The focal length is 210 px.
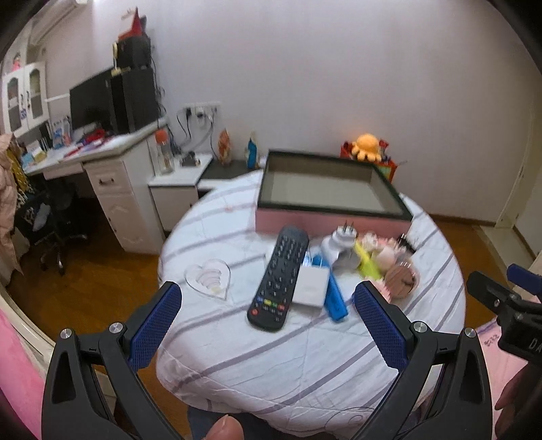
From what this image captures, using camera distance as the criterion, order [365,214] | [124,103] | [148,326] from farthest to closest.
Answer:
[124,103]
[365,214]
[148,326]

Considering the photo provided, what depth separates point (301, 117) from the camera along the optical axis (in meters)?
1.138

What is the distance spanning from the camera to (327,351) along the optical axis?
0.645 ft

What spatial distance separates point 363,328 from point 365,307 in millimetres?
168

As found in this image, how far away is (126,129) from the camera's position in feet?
2.802

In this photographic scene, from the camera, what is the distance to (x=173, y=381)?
7.06 inches

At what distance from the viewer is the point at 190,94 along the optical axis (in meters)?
1.053

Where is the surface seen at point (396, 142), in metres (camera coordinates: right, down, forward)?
(0.904, -0.557, 1.164)

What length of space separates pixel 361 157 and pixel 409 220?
2.875ft

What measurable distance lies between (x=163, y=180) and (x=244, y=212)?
88.0 cm

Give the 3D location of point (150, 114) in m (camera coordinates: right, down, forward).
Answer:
(-0.682, -0.635, 0.973)

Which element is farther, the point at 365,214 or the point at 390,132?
the point at 390,132

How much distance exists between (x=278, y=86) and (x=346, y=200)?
3.150 feet

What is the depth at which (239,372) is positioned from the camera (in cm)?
17.8

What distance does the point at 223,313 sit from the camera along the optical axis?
233 mm

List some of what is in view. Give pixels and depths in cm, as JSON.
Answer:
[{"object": "round table", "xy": [305, 345], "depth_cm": 20.3}, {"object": "white card box", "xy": [311, 286], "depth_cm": 24.1}, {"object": "black remote", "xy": [279, 276], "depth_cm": 25.5}, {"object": "white plug adapter", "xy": [340, 244], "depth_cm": 27.8}, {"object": "low cabinet", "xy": [183, 183], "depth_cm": 102.4}, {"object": "blue bar", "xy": [334, 294], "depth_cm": 24.3}]

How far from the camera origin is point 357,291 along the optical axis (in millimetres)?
103

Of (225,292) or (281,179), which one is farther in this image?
(281,179)
